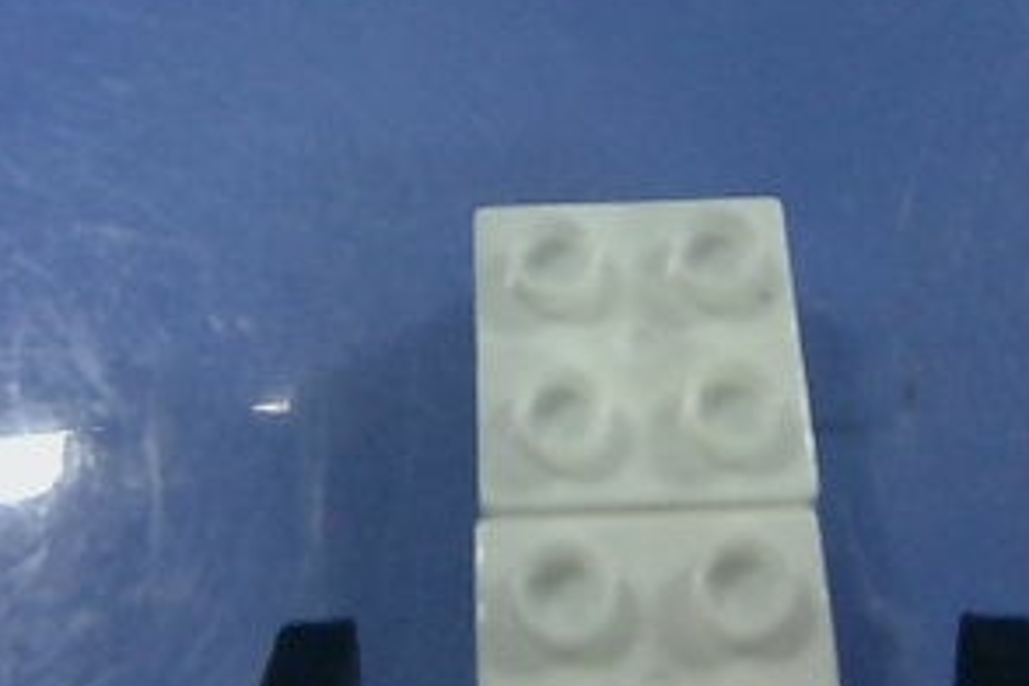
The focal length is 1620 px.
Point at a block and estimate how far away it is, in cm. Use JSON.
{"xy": [642, 383], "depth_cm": 15.8}
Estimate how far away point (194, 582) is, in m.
0.168
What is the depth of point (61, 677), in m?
0.162
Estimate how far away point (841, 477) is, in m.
0.174
